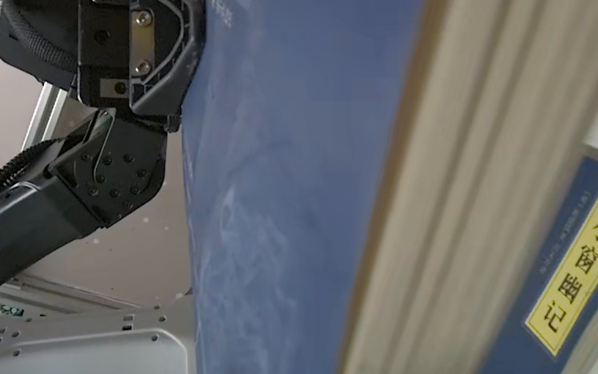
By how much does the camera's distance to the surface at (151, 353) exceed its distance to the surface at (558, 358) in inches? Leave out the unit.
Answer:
4.3
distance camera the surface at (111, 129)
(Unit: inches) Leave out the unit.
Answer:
12.2
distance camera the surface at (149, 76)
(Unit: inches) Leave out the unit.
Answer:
8.6
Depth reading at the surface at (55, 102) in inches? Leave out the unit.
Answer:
24.3
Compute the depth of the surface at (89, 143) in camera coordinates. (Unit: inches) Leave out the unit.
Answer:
12.5
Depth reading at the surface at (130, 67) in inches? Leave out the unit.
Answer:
8.9
